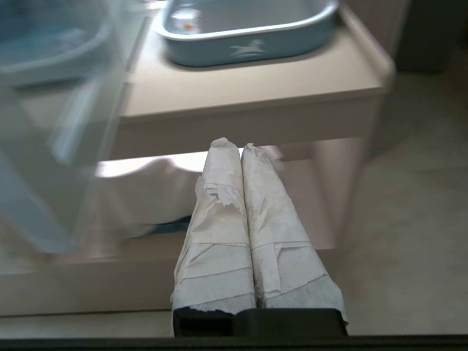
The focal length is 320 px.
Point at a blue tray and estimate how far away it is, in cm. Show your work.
Location: (247, 33)
Edge pixels: (157, 33), (334, 33)
Span in the image = 334 − 157 = 177 px
Real span ≈ 32.6 cm
Depth = focal length × real span / span in the image = 320 × 32.6 / 177 = 58.9 cm
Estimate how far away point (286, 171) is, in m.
1.049
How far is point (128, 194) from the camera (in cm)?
82.7
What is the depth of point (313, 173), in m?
1.019
